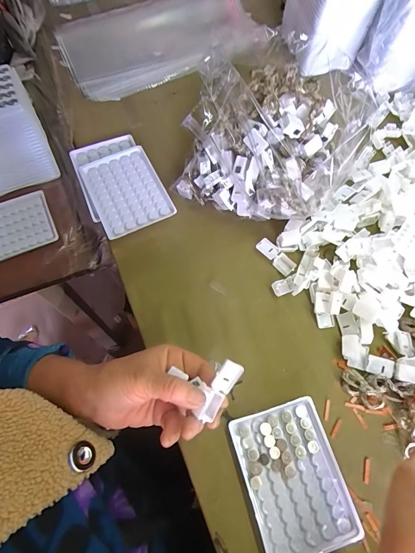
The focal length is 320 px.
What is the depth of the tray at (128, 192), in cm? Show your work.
Edges: (111, 155), (143, 228)
True size: about 10.9 cm
Apparent size = sqrt((143 - 111)^2 + (228 - 155)^2) = 80 px
Distance from the camera = focal length * true size / apparent size = 320 * 10.9 / 80 = 43.6 cm
